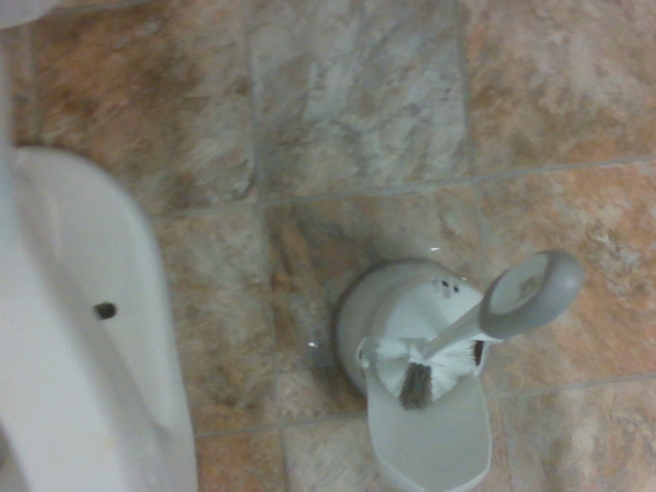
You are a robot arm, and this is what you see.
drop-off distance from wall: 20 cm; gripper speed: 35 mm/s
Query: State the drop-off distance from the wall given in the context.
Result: 20 cm
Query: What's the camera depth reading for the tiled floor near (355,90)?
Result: 822 millimeters
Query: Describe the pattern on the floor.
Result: The floor has a mottled, stone-like pattern of brown, orange and grey squares divided by pale lines.
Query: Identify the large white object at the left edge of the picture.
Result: The base of a toilet
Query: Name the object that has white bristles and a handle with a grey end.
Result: It is a toilet brush.
